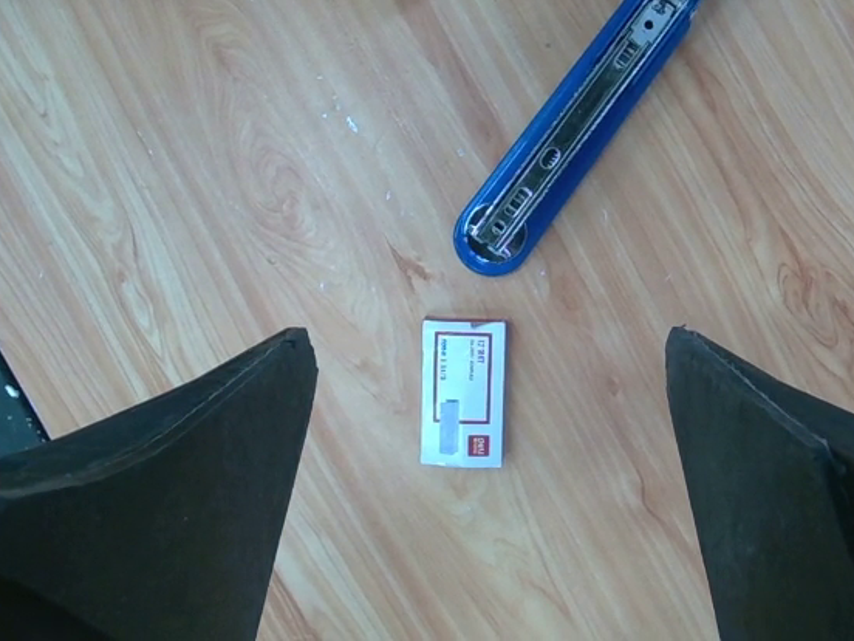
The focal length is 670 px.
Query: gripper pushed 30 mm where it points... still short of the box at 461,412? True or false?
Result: true
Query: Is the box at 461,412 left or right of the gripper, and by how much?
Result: left by 7 mm
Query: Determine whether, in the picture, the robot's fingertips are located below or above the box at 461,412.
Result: above
